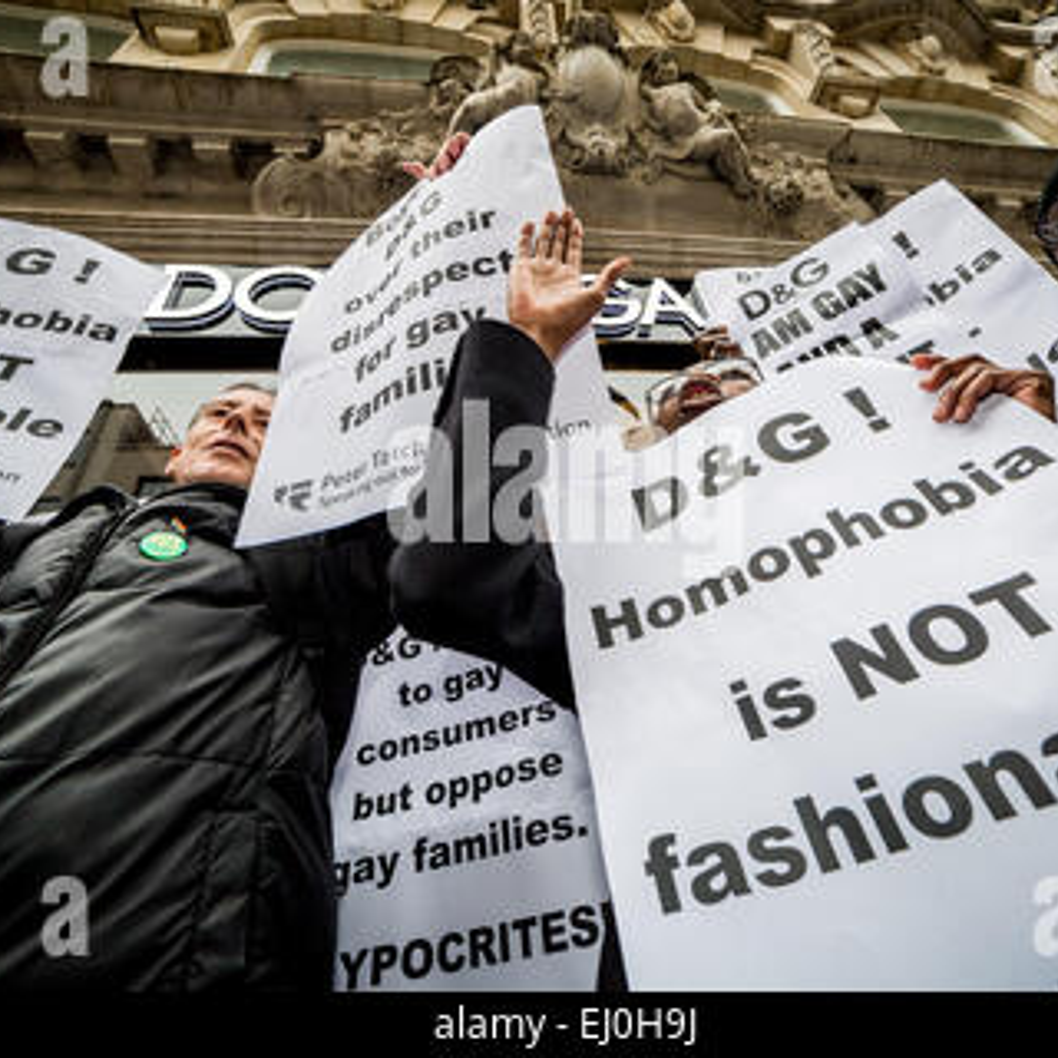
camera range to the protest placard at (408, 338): 85 centimetres
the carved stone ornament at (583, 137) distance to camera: 251 centimetres
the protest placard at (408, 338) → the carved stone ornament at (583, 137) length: 204 centimetres
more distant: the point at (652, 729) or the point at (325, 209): the point at (325, 209)
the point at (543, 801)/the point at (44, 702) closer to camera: the point at (44, 702)
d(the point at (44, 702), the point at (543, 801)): 53 centimetres
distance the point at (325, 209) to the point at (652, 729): 236 centimetres
